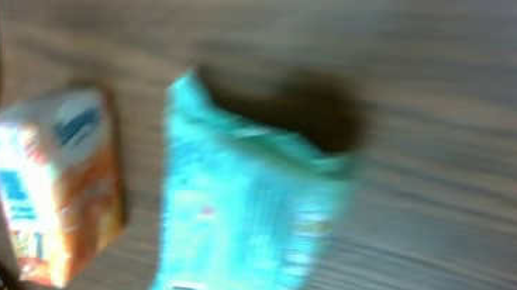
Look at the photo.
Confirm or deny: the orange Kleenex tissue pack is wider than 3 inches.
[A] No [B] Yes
A

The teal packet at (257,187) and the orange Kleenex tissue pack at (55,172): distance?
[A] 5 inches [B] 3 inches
B

